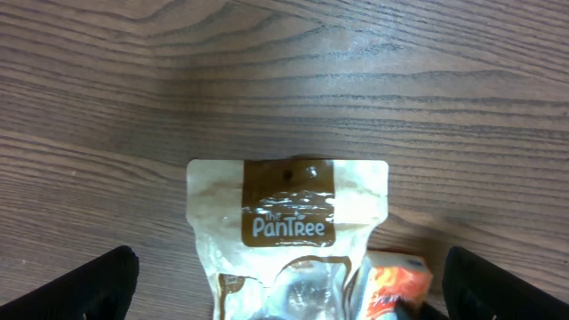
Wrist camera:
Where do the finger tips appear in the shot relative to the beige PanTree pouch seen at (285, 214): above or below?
The finger tips appear below the beige PanTree pouch seen at (285, 214) in the shot.
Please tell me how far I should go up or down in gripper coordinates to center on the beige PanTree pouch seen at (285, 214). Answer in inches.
The up/down move of the end effector in its own frame that lines it up with the beige PanTree pouch seen at (285, 214) is 2.2 inches down.
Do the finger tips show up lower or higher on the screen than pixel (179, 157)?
The finger tips are lower in the photo.
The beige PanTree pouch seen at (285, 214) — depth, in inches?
Estimated at 8.4 inches.
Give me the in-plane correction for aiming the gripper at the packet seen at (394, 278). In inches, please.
Roughly 3.4 inches to the right and 4.4 inches down.
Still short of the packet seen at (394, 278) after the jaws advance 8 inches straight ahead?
no
